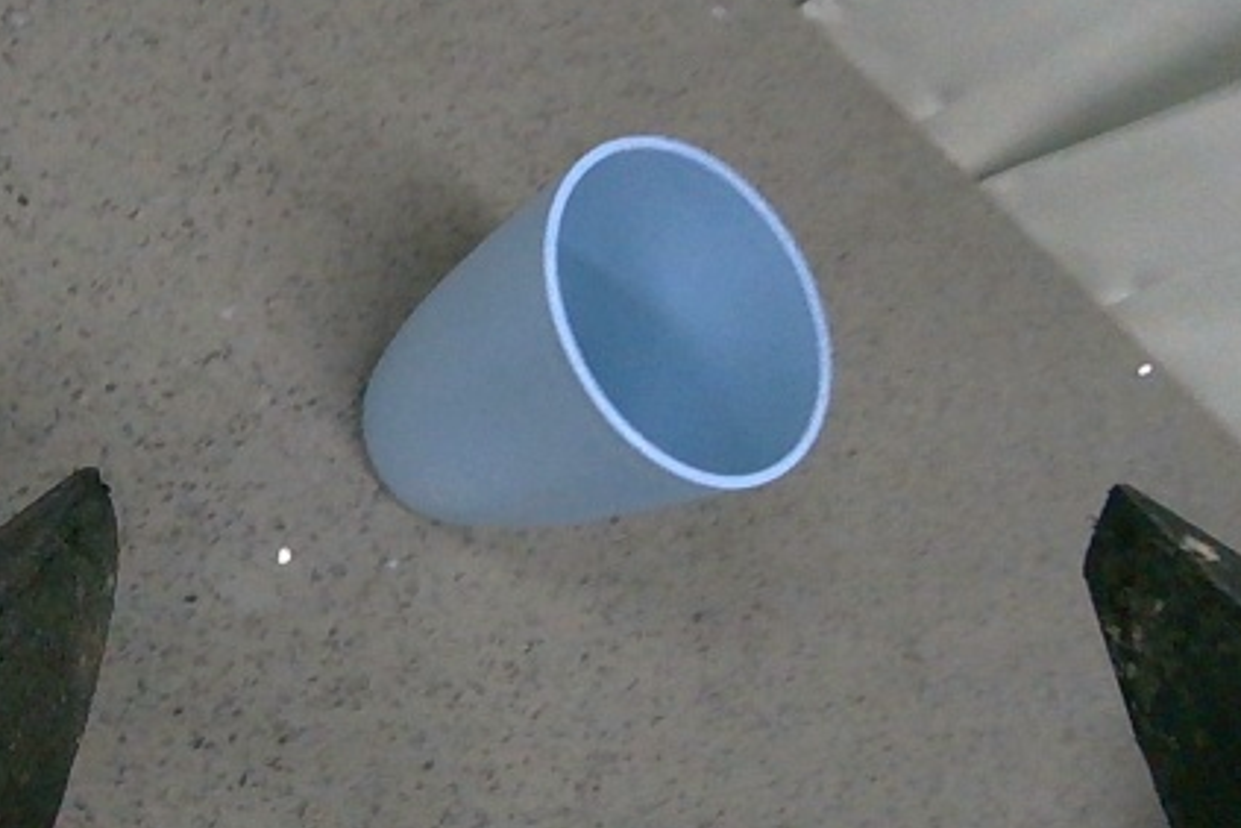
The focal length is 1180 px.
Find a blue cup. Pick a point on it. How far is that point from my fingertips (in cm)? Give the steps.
Where the fingertips would meet: at (592, 555), depth ≈ 10.2 cm
Blue cup: at (623, 356), depth ≈ 30.7 cm
Ahead = object depth - fingertip depth = 30.7 - 10.2 = 20.5 cm
Right of the fingertips ≈ 2.6 cm
Down from the fingertips ≈ -0.9 cm
Distance = sqrt(ahead^2 + right^2 + down^2) = sqrt(20.5^2 + 2.6^2 + (-0.9)^2) = 20.7 cm
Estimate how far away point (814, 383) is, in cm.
26.0
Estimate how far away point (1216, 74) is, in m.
0.473
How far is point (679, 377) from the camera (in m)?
0.293
